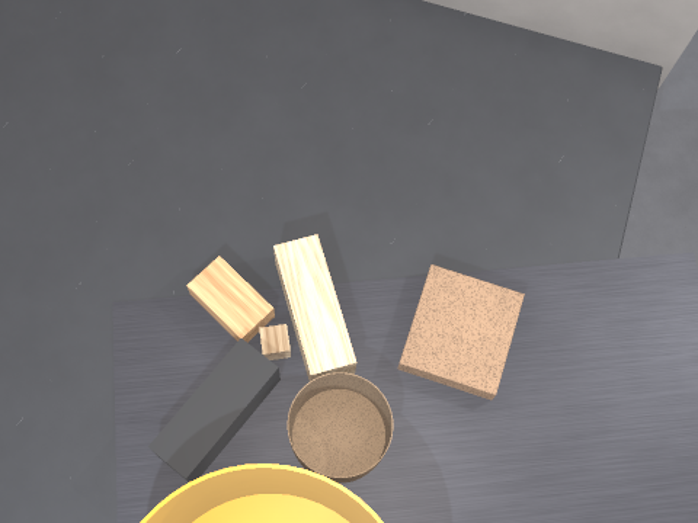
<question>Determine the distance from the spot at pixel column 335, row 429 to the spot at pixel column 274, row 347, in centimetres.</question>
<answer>10.3cm</answer>
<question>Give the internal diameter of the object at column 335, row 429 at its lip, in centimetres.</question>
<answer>9.9cm</answer>
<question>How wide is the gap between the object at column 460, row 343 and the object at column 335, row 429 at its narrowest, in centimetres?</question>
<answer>4.2cm</answer>
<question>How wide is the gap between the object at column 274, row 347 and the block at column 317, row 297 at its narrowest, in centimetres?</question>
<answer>0.8cm</answer>
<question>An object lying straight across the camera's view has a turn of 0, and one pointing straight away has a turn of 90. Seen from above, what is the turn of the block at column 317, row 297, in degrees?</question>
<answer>73 deg</answer>
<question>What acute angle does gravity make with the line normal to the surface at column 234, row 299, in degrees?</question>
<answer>0 deg</answer>
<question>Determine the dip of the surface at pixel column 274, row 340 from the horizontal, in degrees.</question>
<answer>0 deg</answer>
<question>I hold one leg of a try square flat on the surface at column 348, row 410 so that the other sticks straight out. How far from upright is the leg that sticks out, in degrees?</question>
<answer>0 deg</answer>
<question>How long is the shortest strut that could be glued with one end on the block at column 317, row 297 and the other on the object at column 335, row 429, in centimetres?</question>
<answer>0.5cm</answer>
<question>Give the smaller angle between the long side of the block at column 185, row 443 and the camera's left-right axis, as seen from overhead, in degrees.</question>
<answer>52 deg</answer>
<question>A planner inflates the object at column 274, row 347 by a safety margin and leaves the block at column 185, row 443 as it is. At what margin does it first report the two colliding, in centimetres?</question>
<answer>0.5cm</answer>
